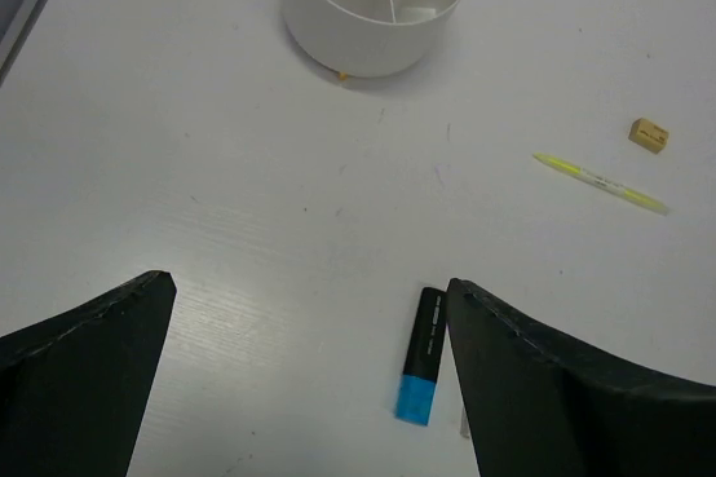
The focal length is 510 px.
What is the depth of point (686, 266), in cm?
47.4
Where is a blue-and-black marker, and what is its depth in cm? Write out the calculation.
Position in the image: (420, 374)
Opposite edges: (410, 421), (438, 289)
Span in pixels = √((438 − 410)² + (421 − 289)²) = 135 px
Physical span ≈ 10.4 cm
Distance = focal length × physical span ÷ span in pixels = 510 × 10.4 ÷ 135 = 39.3 cm
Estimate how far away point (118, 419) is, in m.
0.11
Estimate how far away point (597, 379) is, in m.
0.07
